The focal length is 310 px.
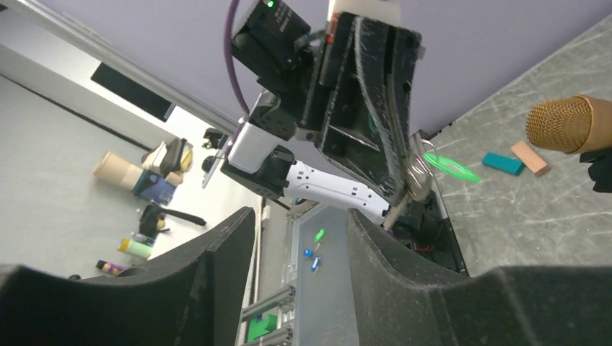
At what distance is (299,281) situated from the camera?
928mm

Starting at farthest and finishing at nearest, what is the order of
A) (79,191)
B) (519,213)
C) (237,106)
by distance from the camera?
(79,191)
(237,106)
(519,213)

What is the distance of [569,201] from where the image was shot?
0.486m

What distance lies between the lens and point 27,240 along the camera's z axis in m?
2.162

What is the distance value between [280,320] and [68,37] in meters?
0.867

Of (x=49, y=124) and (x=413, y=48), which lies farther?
(x=49, y=124)

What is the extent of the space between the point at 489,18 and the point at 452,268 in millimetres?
500

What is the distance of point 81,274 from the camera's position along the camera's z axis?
7.335 ft

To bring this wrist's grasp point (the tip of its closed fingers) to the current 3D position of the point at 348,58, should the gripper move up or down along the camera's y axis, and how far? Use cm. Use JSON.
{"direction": "up", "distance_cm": 9.6}

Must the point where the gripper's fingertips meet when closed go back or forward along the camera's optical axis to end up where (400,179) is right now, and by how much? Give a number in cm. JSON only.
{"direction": "forward", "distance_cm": 3.3}

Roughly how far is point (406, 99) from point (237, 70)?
1.860 feet

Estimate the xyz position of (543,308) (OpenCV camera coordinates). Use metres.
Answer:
(0.023, 0.013, 0.030)

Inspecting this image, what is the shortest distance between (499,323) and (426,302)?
0.013 meters

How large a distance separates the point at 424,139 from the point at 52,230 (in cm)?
270.8

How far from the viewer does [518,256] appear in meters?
0.504

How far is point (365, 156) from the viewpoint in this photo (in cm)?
21.6

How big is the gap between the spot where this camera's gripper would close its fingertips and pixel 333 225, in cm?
79.9

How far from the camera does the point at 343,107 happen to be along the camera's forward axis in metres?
0.225

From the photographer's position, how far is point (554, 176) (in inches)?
20.46

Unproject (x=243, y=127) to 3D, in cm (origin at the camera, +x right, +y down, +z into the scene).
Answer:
(-9.7, -6.3, 44.5)

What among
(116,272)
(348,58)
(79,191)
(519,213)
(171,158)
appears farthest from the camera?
(171,158)

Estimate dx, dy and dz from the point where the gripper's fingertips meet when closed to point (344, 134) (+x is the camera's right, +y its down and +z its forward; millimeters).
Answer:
(30, -46, 79)

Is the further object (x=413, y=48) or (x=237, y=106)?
(x=237, y=106)

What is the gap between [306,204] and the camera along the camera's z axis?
112.0cm

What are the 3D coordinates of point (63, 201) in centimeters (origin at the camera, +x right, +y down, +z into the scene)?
(-196.2, 23.7, 244.4)

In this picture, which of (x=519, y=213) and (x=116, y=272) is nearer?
(x=519, y=213)

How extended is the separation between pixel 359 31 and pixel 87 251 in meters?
2.836
